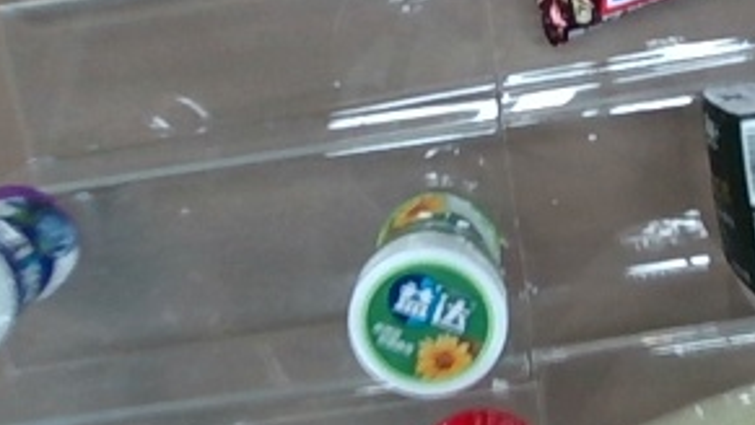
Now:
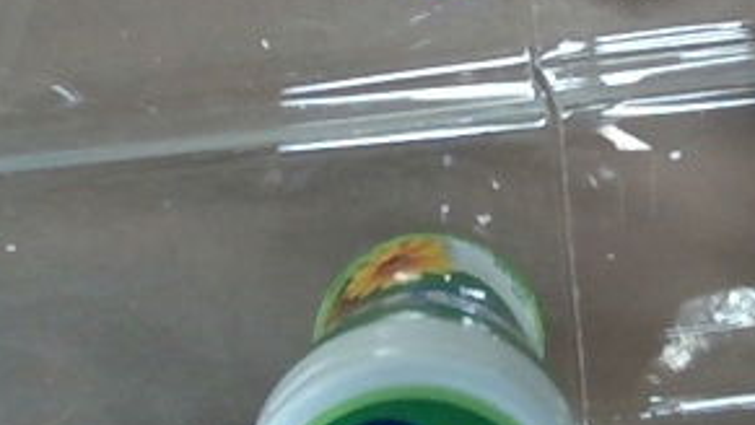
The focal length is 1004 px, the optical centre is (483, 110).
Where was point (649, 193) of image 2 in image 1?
[578, 161]
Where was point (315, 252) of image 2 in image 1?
[374, 207]
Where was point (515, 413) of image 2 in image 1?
[468, 270]
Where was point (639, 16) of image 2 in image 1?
[565, 54]
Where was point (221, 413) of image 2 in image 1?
[323, 307]
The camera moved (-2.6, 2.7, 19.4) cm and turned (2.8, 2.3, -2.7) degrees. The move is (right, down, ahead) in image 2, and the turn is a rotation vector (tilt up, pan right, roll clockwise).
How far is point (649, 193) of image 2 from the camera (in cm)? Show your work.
In image 1: (578, 161)
Lens distortion: small
With the camera's turn undone = (578, 161) rotated by (-2.8, -2.3, 2.7) degrees = (534, 214)
Parallax in x = 534 - 649 = -115 px
Pixels from centre = 534 - 483 = 51 px
Depth = (focal length * move right - pixels from centre * move ahead) / parallax = (1004 * (-2.6) - 51 * 19.4) / (-115) = (-2610.4 - 989.4) / (-115) = -3599.8 / (-115) = 31.3 cm
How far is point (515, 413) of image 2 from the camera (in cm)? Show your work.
In image 1: (468, 270)
Lens distortion: small
With the camera's turn undone = (468, 270) rotated by (-2.8, -2.3, 2.7) degrees = (419, 319)
Parallax in x = 419 - 515 = -96 px
Pixels from centre = 419 - 483 = -64 px
Depth = (focal length * move right - pixels from centre * move ahead) / parallax = (1004 * (-2.6) - (-64) * 19.4) / (-96) = (-2610.4 - (-1241.6)) / (-96) = -1368.8 / (-96) = 14.3 cm
